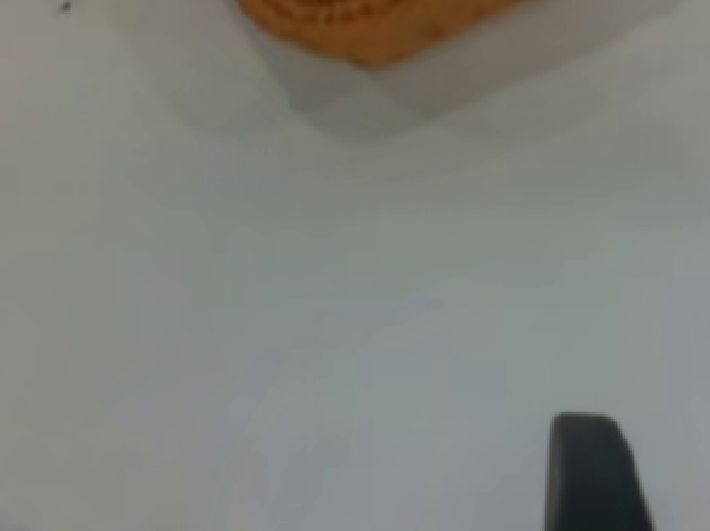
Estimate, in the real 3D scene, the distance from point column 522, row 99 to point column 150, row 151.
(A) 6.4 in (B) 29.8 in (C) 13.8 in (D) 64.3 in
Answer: A
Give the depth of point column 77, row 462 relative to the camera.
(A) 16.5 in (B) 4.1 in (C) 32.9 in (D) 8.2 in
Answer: A
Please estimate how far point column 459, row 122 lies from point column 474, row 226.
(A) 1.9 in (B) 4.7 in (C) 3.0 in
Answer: A
